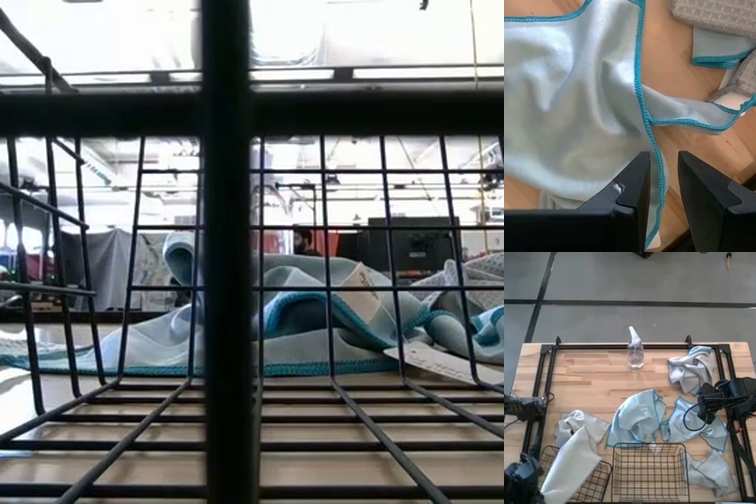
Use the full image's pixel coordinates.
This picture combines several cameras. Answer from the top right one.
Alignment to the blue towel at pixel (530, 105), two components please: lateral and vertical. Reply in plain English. 10.8 centimetres left and 0.5 centimetres up in the gripper's own frame.
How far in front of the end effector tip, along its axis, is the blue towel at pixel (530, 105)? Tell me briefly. 8.5 centimetres.
